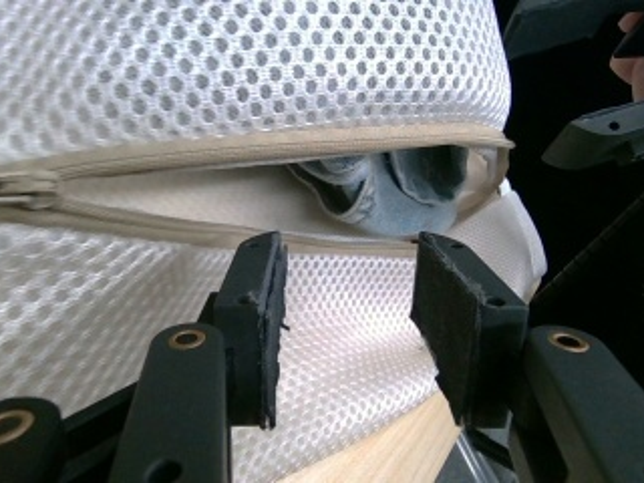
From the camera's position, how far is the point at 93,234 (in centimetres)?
9.3

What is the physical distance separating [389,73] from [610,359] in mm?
98

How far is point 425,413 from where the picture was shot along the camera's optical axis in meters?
0.19

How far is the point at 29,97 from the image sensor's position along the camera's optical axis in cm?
10.7

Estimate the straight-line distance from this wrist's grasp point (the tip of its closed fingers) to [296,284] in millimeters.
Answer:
35

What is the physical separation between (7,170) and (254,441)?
9.3 centimetres

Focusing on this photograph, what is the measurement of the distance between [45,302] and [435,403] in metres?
0.17

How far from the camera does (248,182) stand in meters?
0.15

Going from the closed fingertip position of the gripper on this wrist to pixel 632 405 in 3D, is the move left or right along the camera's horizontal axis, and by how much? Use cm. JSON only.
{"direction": "right", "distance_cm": 3.3}

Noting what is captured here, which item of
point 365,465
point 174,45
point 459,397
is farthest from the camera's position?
point 365,465

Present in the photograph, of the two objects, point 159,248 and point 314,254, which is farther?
point 314,254

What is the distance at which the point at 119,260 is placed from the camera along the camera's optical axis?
3.81 inches

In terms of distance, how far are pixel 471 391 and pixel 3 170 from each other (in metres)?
0.10

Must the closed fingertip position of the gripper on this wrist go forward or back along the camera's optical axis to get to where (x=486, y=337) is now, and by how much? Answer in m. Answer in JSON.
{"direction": "back", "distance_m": 0.039}

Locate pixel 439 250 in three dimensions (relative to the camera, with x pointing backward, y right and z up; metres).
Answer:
(-0.093, 0.025, -0.002)

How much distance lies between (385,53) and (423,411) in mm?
148

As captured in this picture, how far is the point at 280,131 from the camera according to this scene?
0.12 meters

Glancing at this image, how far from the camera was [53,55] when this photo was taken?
0.355 ft

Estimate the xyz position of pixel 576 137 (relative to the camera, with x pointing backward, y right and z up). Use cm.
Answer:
(-14.9, 8.6, 3.5)

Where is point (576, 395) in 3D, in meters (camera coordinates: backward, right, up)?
(-0.058, 0.033, -0.020)

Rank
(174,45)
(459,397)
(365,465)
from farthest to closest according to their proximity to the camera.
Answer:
(365,465) → (174,45) → (459,397)

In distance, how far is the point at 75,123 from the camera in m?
0.11

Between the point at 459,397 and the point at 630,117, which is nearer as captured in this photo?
the point at 459,397

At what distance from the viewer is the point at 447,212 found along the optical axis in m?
0.20

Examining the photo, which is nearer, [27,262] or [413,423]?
[27,262]

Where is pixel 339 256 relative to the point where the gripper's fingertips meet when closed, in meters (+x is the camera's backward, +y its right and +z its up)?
(-0.044, -0.001, 0.002)

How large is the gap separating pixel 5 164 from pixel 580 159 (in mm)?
173
